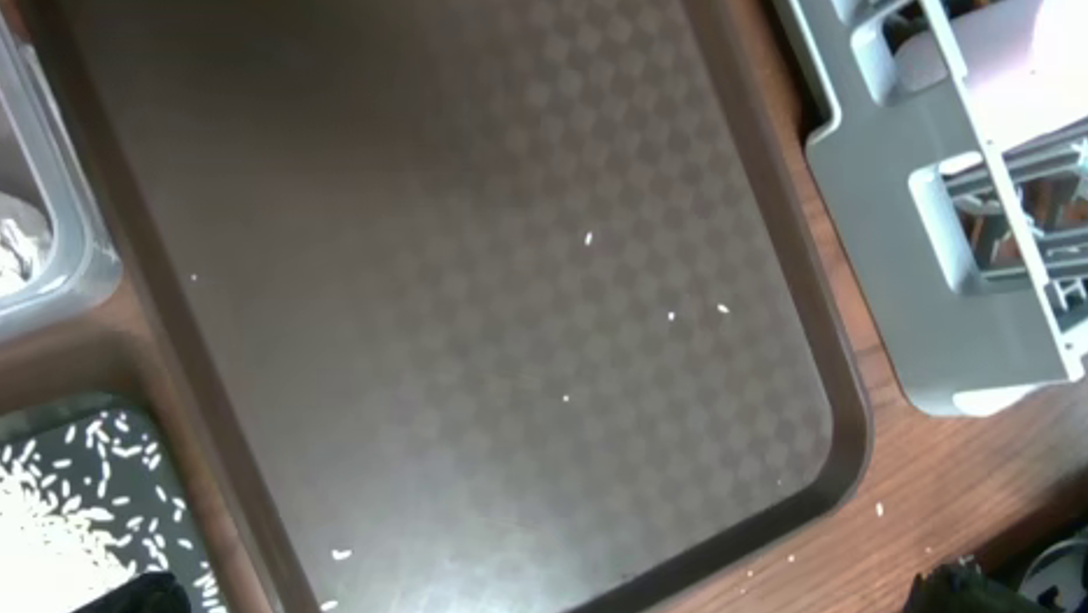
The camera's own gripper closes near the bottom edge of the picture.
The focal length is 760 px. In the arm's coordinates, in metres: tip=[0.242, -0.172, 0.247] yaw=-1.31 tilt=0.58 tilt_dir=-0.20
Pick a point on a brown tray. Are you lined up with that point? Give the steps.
Brown tray: at (418, 127)
Spot straight below the gripper: (383, 447)
Gap right in the picture ≈ 0.011 m
Gap up in the picture ≈ 0.146 m
Picture right, in the arm's axes = (cos(yaw), sin(yaw)) = (cos(-1.31), sin(-1.31)) = (0.258, -0.966)
Picture up, in the arm's axes = (-sin(yaw), cos(yaw)) = (0.966, 0.258)
Move = gap right · picture right + gap up · picture up = 0.011 · (0.258, -0.966) + 0.146 · (0.966, 0.258) = (0.144, 0.027) m
Target = tip + move = (0.242, -0.172) + (0.144, 0.027) = (0.386, -0.145) m
Length of the move = √(0.144² + 0.027²) = 0.147 m
Lined up (within 0.02 m)? 0.147 ≥ 0.02, so no
